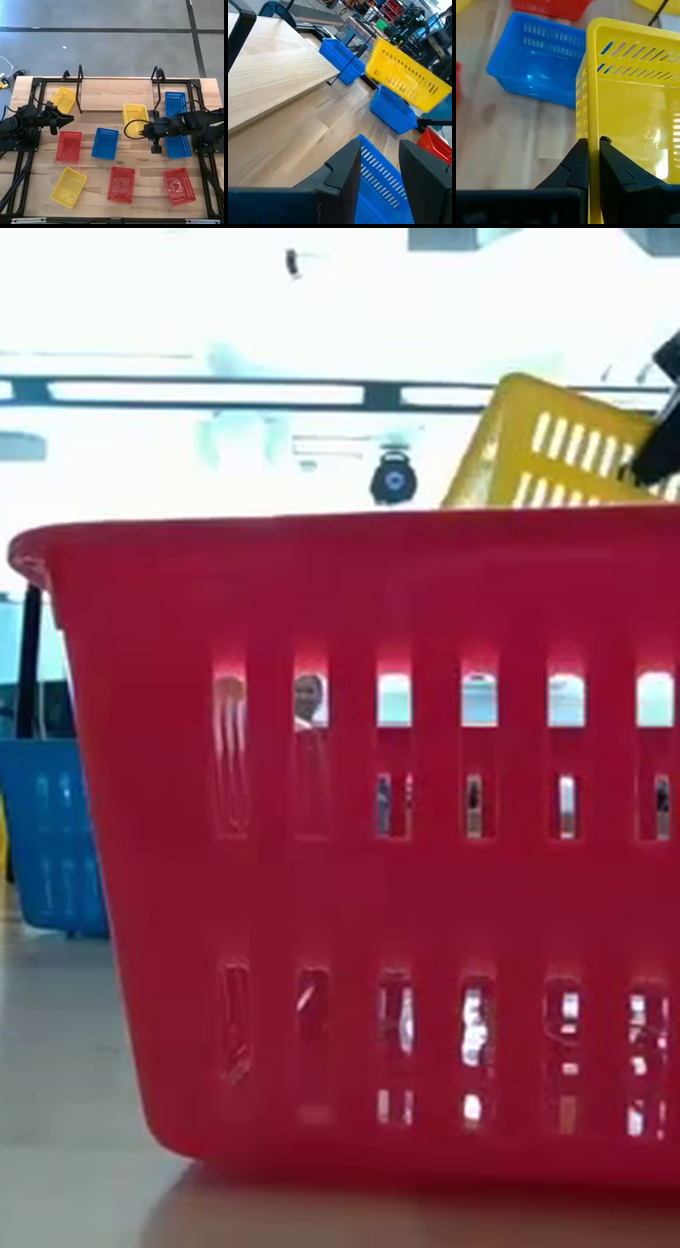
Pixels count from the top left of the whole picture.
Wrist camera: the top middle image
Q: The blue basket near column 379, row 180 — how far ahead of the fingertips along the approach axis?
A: Approx. 7.8 in.
